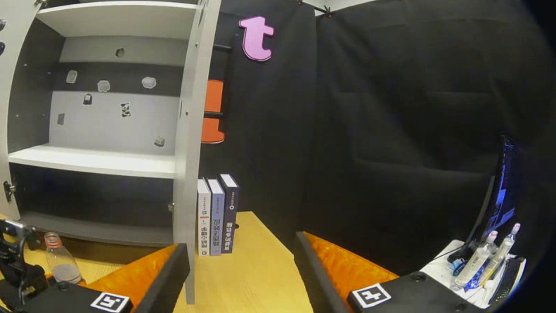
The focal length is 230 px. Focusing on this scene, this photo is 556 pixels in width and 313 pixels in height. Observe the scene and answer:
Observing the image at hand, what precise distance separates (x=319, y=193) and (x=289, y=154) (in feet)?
0.908

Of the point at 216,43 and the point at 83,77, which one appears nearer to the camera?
the point at 83,77

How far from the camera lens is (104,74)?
1.727ft

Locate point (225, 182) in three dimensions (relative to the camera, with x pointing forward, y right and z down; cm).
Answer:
(65.3, -15.3, 8.9)

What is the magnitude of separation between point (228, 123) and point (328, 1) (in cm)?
157.4

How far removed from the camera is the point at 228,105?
945 mm

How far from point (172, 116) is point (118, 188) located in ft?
1.132

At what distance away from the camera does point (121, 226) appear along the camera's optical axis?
47.8 cm

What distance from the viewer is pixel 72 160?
0.362 m

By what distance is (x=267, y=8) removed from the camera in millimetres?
988

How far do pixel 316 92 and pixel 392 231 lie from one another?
86.9cm

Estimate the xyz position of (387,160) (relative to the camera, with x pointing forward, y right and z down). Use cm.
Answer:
(90.6, 48.4, 2.5)

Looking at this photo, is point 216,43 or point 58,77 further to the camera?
point 216,43

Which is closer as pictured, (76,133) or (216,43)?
(76,133)

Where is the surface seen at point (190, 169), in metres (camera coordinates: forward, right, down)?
(0.240, -0.099, 0.017)

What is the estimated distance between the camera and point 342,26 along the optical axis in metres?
1.057

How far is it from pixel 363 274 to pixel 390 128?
3.098 feet

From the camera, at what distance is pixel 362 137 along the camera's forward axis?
39.12 inches

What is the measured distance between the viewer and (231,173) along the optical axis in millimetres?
993

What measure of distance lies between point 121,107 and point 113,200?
35.9cm

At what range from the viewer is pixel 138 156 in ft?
1.818
